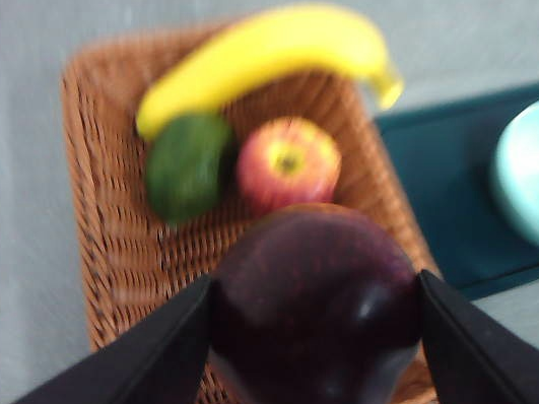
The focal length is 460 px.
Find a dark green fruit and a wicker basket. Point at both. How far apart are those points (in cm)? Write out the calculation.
Dark green fruit: pixel (188, 163), depth ≈ 30.1 cm
Wicker basket: pixel (102, 206), depth ≈ 29.0 cm
Offset in the image plane ≈ 5.7 cm
Depth offset = 30.1 - 29.0 = 1.1 cm
Total distance = √(offset in the image plane² + depth offset²) = √(5.7² + 1.1²) = 5.8 cm
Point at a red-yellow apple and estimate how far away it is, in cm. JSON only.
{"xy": [287, 161], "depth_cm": 29.6}
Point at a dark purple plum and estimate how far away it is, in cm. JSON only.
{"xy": [315, 312], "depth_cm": 9.8}
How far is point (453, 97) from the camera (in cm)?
42.3
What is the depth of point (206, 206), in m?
0.315
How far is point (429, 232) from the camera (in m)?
0.362
